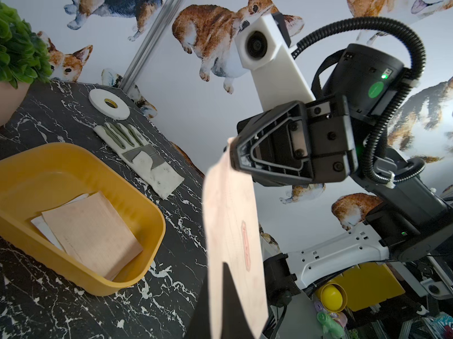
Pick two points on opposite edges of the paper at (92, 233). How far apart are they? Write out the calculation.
Physical size ~ 13.3 cm
Edge pixels: (70, 203), (119, 271)
Size in pixels = sqrt((119 - 70)**2 + (271 - 203)**2) = 84 px
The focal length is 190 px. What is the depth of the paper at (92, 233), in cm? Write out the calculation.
Distance = focal length * physical size / size in pixels = 190 * 13.3 / 84 = 30.1 cm
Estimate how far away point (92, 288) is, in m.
0.255
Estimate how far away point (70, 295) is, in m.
0.262
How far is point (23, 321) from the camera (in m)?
0.219
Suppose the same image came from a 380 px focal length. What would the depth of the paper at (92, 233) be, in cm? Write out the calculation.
Distance = focal length * physical size / size in pixels = 380 * 13.3 / 84 = 60.2 cm
